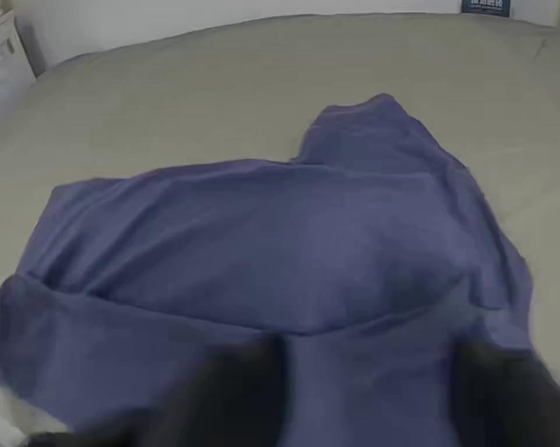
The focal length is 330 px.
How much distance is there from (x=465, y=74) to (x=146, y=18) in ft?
3.708

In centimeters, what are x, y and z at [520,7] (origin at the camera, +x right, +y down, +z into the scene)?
(75.7, -73.2, 73.0)

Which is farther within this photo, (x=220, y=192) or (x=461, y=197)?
(x=220, y=192)

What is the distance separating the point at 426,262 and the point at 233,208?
0.220 metres

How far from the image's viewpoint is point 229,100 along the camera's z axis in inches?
22.79

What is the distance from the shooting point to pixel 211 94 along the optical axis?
61.1 cm

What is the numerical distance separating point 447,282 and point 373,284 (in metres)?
0.069

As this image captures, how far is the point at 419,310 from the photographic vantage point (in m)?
0.262

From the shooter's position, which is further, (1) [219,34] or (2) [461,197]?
(1) [219,34]

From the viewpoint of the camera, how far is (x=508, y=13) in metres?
0.758

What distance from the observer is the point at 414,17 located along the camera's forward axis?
789mm

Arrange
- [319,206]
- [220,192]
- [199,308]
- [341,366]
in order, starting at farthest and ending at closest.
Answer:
1. [220,192]
2. [319,206]
3. [199,308]
4. [341,366]

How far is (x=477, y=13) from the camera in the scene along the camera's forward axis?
31.45 inches

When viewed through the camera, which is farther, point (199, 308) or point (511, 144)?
point (511, 144)

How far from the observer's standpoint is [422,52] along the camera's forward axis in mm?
600

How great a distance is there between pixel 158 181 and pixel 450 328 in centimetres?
38.8

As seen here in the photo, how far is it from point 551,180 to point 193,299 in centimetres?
43.9

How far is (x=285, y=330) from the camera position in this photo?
28.4 cm

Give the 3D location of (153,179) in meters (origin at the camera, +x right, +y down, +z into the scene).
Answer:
(-0.176, -0.057, 0.443)

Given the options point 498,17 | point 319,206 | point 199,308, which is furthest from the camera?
point 498,17

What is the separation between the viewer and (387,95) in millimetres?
484

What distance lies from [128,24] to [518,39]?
1.333 meters

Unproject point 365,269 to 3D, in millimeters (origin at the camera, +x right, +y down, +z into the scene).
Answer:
(78, 44, 302)
